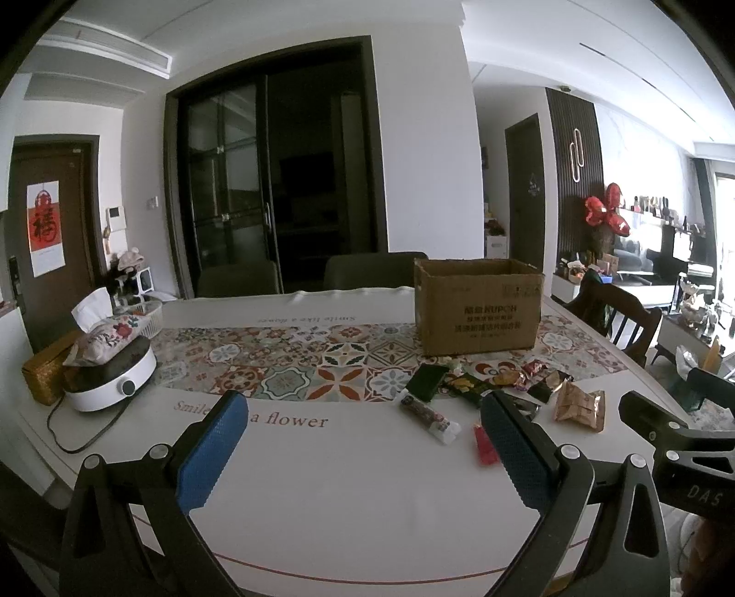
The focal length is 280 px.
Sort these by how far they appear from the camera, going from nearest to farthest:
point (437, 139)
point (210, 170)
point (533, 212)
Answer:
point (437, 139)
point (210, 170)
point (533, 212)

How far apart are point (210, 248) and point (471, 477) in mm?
2114

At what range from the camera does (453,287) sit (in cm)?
44.8

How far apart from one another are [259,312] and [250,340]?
19.7 centimetres

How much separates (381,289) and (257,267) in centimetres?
46.9

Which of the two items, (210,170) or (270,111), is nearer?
(270,111)

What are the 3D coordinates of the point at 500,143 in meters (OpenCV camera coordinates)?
(1.893, -2.349, 3.087)

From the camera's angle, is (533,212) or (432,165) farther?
(533,212)

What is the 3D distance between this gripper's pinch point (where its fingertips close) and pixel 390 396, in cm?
29.4

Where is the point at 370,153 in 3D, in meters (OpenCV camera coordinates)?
(0.037, -0.920, 1.456)

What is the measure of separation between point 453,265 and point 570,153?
2.60 m

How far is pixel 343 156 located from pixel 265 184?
540 millimetres

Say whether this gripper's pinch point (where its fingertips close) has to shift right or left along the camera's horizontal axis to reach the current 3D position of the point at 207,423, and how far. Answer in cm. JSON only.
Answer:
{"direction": "left", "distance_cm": 5.3}

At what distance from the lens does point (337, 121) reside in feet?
5.07

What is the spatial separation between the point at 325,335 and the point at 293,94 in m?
1.77

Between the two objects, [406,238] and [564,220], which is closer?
[406,238]

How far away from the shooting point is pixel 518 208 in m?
3.05

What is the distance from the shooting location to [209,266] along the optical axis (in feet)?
6.16

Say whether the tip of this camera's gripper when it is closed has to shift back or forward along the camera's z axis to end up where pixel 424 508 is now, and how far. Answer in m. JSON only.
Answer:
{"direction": "forward", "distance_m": 0.096}

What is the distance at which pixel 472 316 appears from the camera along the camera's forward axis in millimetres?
466

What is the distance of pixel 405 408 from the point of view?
0.38m

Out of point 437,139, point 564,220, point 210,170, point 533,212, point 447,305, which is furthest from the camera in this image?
point 533,212

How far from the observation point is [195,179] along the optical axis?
1627mm

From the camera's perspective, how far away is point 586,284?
72.3cm

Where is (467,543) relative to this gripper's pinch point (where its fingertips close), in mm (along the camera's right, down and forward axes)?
(94, 176, 48)

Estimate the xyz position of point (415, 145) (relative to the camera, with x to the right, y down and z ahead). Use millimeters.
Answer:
(297, -962, 1407)

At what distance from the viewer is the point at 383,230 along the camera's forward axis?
62.97 inches
